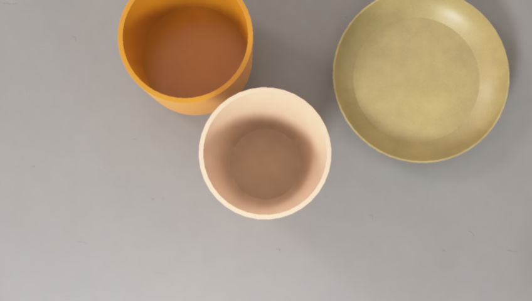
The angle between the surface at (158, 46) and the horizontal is 0°.
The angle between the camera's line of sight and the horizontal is 85°.
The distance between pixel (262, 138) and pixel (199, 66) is 8.0 cm.
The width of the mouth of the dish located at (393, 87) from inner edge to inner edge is 14.0 cm.
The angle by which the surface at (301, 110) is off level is 82°.
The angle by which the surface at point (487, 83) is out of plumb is 57°.
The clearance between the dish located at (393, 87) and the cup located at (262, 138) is 3.8 cm.
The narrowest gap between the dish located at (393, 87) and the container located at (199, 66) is 6.6 cm.
